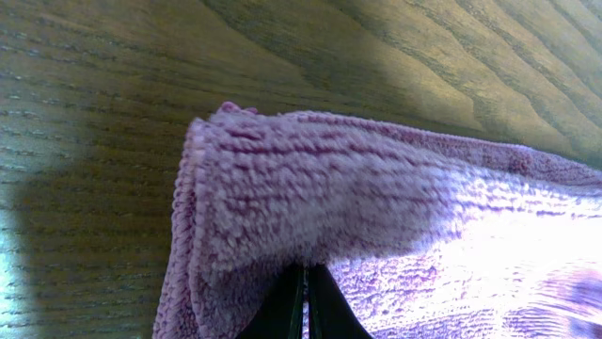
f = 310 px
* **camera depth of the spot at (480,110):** 127 mm
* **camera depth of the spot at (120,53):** 66 mm
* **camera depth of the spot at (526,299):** 159 mm
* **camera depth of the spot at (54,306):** 70 mm
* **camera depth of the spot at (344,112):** 96 mm
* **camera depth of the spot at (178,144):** 75 mm
